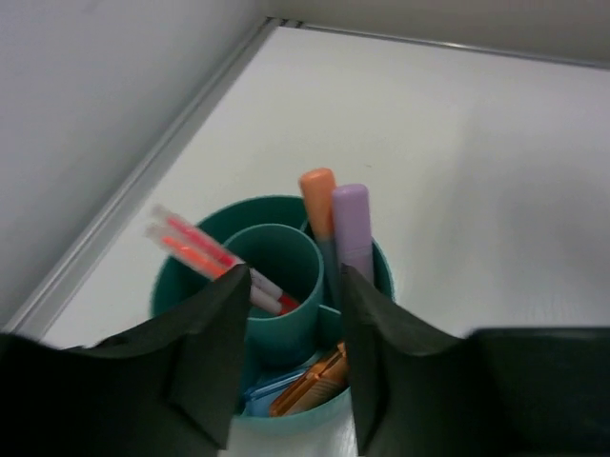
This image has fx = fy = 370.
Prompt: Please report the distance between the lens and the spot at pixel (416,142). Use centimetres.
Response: 43.6 cm.

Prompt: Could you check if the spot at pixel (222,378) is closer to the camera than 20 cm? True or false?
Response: True.

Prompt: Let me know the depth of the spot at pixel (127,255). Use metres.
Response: 0.358 m.

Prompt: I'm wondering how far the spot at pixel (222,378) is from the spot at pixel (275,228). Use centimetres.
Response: 13.5 cm.

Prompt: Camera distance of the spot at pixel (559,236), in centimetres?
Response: 35.3 cm.

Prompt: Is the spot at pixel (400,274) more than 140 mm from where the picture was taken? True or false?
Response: True.

